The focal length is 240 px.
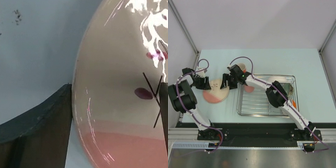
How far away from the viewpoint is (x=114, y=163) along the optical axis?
170 mm

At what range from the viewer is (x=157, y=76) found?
0.480ft

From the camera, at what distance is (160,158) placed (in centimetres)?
17.1

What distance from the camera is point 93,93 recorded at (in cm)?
14.9

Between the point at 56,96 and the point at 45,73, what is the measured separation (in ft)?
0.087

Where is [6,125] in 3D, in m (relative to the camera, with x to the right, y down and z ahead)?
(-0.027, 0.014, 0.092)

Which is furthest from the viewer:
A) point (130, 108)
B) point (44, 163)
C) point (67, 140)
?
point (130, 108)

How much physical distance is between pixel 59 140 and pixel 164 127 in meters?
0.062

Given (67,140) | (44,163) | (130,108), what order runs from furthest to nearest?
(130,108) → (67,140) → (44,163)

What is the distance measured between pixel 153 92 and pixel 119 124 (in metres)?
0.031

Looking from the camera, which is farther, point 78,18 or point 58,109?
point 78,18

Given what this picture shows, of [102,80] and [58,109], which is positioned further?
[102,80]

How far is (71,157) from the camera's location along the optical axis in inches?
6.70

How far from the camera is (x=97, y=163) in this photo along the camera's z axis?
0.164 meters

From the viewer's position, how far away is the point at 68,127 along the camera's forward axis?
0.132 m

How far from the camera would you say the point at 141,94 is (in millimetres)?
152

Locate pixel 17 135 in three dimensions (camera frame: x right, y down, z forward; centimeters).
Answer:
(-2.0, 1.6, 7.9)

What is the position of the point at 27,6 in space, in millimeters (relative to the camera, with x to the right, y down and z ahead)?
(-30, -42, 130)

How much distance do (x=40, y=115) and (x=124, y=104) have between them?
2.74 inches

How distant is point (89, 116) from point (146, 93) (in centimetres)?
3.9

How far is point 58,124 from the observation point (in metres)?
0.110

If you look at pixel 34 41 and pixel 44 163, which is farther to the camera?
pixel 34 41

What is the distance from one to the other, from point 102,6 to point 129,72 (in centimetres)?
4.3
